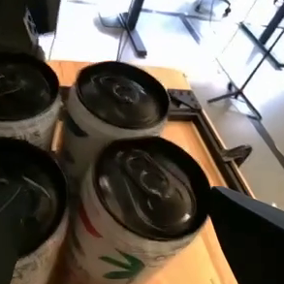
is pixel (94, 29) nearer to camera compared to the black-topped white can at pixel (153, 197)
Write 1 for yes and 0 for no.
0
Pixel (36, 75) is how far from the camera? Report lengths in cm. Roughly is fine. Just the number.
16
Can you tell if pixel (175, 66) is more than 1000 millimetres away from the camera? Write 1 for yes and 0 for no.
1
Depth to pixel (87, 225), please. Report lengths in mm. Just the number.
133
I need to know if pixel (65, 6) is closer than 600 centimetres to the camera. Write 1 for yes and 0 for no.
1
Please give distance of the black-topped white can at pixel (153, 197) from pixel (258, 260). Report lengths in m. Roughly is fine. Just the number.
0.06
